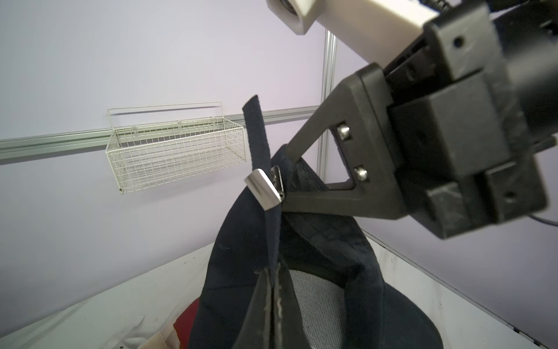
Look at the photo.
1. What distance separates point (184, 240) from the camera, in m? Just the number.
0.662
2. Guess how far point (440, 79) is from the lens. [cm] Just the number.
6.4
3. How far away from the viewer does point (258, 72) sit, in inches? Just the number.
24.2
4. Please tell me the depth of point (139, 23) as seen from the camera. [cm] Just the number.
42.4
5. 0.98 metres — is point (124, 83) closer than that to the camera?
yes
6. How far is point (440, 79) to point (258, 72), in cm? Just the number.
62.0
